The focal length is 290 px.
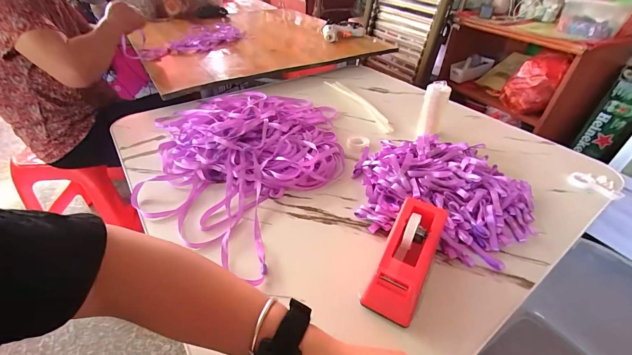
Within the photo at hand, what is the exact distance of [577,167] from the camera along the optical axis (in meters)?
0.581

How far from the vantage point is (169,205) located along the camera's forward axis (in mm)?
500

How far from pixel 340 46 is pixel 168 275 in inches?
43.37

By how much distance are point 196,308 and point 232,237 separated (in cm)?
18.4

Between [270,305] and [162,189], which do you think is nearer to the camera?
[270,305]

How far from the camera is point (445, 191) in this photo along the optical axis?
0.478 meters

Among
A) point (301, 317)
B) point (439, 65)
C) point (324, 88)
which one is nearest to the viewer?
point (301, 317)

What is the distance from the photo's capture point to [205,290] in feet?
0.832

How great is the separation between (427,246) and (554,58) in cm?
147.6

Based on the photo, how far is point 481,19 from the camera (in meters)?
1.434

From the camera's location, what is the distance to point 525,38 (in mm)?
1281

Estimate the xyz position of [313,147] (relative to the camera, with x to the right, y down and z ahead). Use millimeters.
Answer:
(-4, -58, 569)

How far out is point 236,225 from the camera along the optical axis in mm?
453

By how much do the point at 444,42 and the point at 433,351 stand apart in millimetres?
1784

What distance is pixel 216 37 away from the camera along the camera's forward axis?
1.117 m

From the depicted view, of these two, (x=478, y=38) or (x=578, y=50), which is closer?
(x=578, y=50)

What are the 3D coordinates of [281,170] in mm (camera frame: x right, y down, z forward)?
(-61, -12, 518)

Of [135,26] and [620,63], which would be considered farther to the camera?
[620,63]

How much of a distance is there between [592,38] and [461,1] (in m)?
0.661

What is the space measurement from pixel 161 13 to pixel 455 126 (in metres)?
1.481

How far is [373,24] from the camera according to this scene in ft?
6.518

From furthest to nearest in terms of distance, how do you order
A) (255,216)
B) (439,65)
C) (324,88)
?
(439,65) > (324,88) > (255,216)

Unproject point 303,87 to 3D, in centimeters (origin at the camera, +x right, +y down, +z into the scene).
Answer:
(-4.1, -28.8, 93.1)
